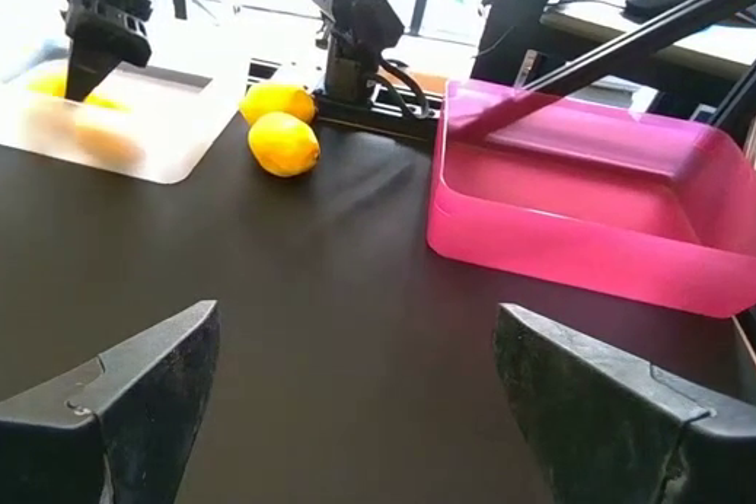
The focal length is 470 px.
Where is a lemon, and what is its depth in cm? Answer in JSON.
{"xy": [281, 139], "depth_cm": 39.4}
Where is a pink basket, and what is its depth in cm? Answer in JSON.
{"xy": [608, 200], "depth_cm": 44.2}
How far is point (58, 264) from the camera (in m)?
0.328
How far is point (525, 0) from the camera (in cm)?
66.5
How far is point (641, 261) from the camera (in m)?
0.321
